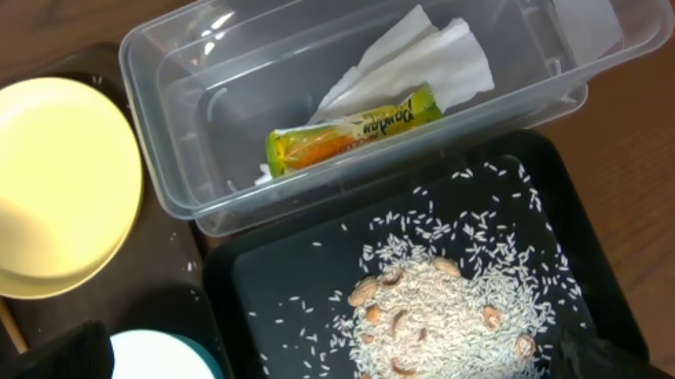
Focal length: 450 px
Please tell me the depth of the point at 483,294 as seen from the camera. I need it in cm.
Seen from the camera, the point at 483,294 lies at a depth of 33.8 cm.

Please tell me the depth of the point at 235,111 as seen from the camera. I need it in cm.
The point at 235,111 has a depth from the camera of 37.6 cm.

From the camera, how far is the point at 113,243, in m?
From the lens, the point at 113,243 is about 0.368 m away.

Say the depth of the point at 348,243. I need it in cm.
Relative to the camera, the point at 348,243 sits at a depth of 35.2 cm.

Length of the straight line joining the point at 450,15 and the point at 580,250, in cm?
Going straight from the point at 450,15 to the point at 580,250 covers 21.2 cm.

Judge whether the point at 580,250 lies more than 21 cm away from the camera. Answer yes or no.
yes

